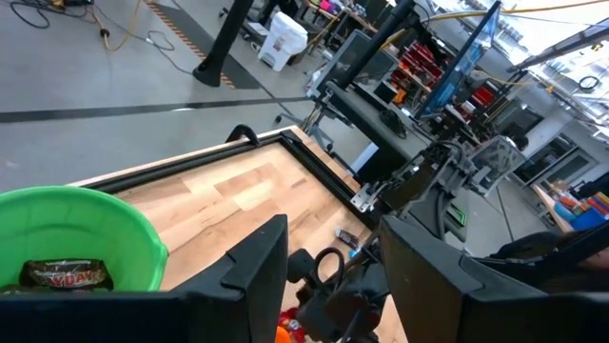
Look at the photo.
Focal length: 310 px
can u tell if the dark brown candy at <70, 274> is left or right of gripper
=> left
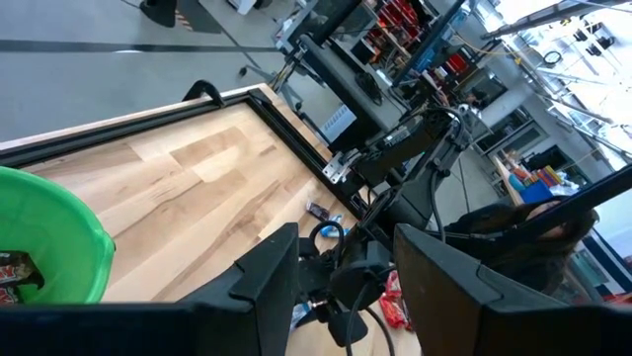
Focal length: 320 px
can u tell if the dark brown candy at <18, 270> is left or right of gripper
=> left
